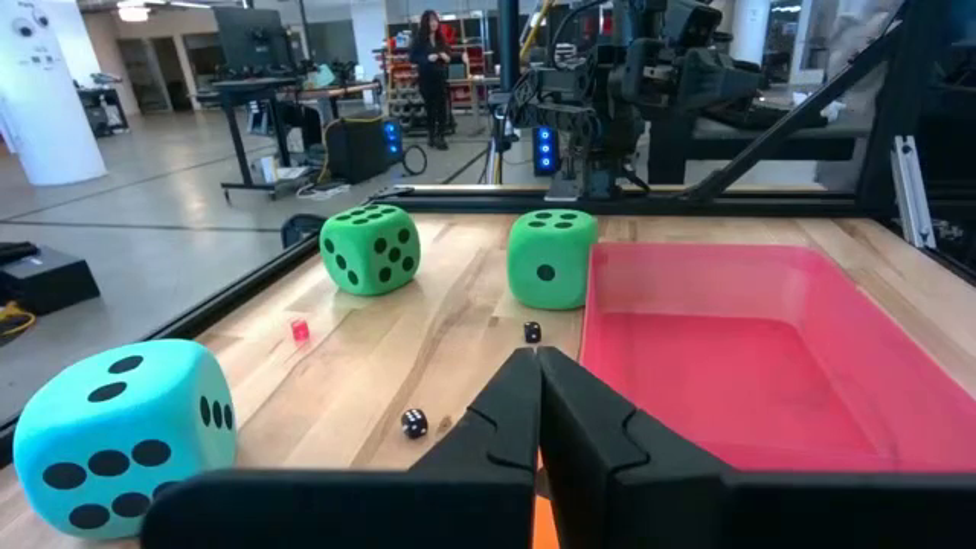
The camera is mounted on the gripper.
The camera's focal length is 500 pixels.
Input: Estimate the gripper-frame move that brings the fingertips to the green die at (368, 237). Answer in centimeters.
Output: left: 14, down: 7, forward: 38
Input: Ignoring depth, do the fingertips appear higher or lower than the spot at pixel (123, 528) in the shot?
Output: Higher.
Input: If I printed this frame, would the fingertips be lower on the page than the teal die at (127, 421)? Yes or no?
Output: No.
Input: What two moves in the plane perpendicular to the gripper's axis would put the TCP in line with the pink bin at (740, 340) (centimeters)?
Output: right: 20, down: 13
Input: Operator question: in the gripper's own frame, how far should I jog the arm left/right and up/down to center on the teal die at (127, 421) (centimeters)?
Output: left: 19, down: 9
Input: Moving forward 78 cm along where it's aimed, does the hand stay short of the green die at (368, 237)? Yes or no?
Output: No.
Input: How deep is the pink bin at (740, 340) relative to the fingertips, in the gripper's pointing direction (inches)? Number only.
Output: 11
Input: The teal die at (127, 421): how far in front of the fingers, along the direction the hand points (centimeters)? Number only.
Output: 11
